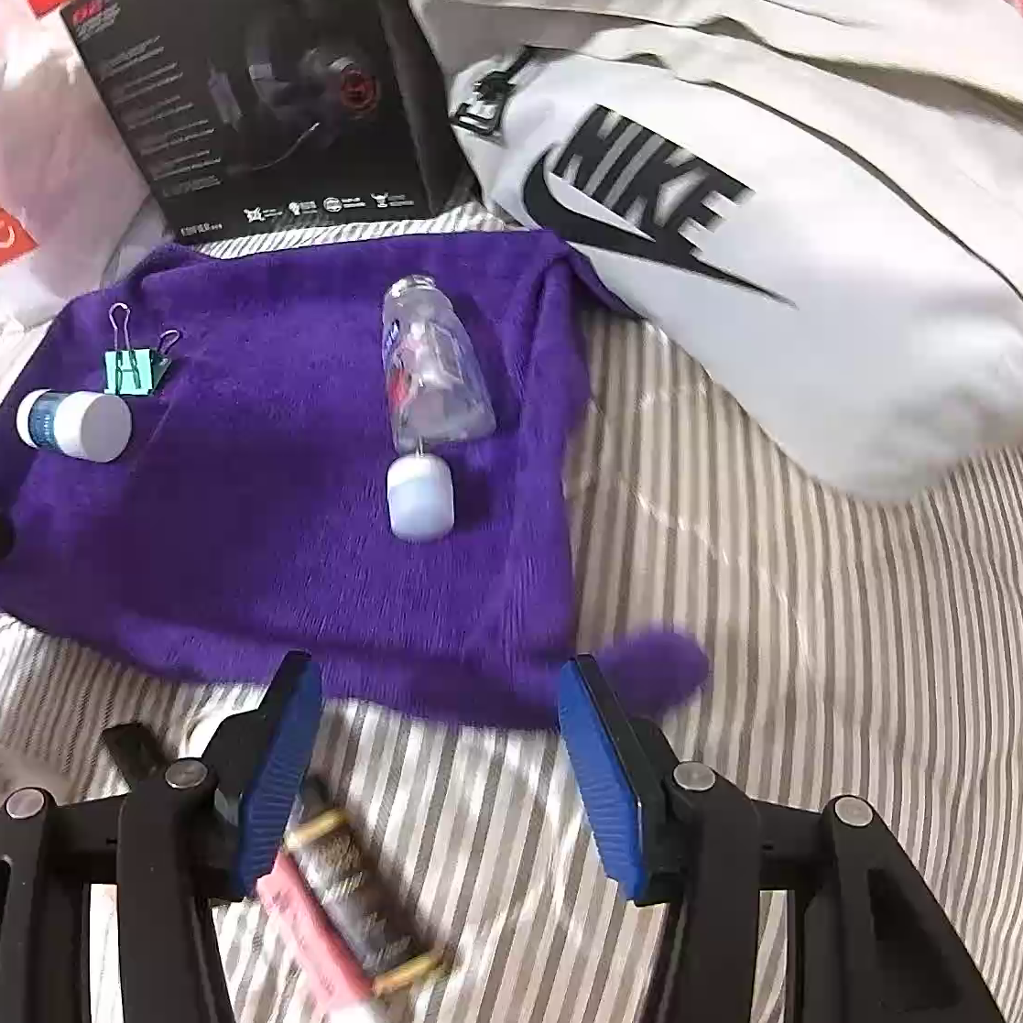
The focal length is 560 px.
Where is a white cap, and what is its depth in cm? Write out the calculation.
Pixel: (418, 496)
Opposite edges: (416, 455), (424, 541)
Apparent size = √((424 - 416)² + (541 - 455)²) = 86 px
Physical size ≈ 3.0 cm
Distance from the camera = focal length · physical size / apparent size = 560 · 3.0 / 86 = 19.5 cm
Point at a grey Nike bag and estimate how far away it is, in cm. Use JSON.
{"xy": [795, 203], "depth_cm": 12.7}
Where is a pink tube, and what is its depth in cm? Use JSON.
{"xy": [314, 935], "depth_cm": 13.6}
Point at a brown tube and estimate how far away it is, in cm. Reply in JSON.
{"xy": [364, 898], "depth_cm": 14.2}
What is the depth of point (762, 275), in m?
0.151
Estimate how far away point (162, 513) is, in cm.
23.6
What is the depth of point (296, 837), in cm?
15.6
